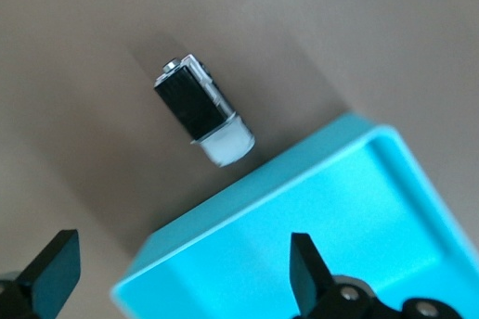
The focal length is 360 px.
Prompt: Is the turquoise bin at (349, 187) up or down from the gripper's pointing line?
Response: down

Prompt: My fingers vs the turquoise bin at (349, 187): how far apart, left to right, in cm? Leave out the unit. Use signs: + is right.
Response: 17

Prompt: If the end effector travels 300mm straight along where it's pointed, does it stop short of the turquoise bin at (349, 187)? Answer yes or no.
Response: no

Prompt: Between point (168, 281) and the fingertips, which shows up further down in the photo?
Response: point (168, 281)

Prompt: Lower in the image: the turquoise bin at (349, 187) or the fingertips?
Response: the fingertips

